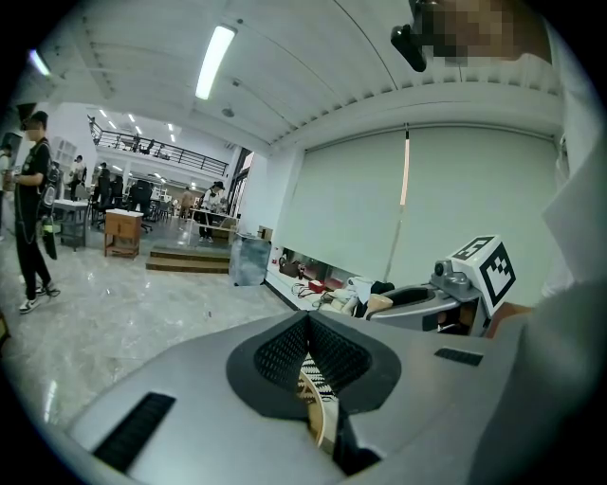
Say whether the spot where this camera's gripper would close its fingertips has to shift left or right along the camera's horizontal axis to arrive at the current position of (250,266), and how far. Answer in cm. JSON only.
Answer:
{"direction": "left", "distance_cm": 86.9}

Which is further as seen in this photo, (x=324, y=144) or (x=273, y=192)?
(x=273, y=192)

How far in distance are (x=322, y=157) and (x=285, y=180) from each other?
737 millimetres

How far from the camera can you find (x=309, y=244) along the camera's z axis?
205.6 centimetres

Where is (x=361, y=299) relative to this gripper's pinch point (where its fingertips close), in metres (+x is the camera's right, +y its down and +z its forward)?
(0.495, 0.461, 1.055)

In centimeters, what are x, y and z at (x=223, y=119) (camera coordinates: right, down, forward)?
(-158.9, -238.8, 205.5)

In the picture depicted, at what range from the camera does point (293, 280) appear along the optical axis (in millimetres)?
1982

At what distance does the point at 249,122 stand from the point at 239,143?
543 millimetres

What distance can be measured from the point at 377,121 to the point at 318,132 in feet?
2.979

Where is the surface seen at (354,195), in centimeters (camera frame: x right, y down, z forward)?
(60.2, -56.5, 164.8)

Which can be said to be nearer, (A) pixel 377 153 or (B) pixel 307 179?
(A) pixel 377 153

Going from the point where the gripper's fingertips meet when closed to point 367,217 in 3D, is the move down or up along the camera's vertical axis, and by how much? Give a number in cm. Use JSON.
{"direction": "up", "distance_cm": 32.7}

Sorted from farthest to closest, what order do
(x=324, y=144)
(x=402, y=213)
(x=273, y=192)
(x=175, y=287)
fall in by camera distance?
(x=273, y=192)
(x=324, y=144)
(x=175, y=287)
(x=402, y=213)

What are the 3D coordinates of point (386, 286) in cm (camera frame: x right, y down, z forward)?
(68.3, 37.6, 107.5)

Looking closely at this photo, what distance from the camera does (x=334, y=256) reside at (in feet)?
5.755

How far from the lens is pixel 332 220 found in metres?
1.830

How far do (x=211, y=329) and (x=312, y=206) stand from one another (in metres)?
1.954

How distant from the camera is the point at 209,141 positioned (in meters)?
4.122

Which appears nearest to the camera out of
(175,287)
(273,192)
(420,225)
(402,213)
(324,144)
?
(420,225)

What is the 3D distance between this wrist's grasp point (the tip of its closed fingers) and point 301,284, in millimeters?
1801

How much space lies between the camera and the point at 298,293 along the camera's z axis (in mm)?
1727

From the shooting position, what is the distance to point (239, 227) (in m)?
3.502

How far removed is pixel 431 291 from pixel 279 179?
2.769m

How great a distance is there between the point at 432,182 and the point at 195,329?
8.490 feet

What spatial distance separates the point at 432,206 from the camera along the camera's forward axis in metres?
1.039

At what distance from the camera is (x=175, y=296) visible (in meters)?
1.273
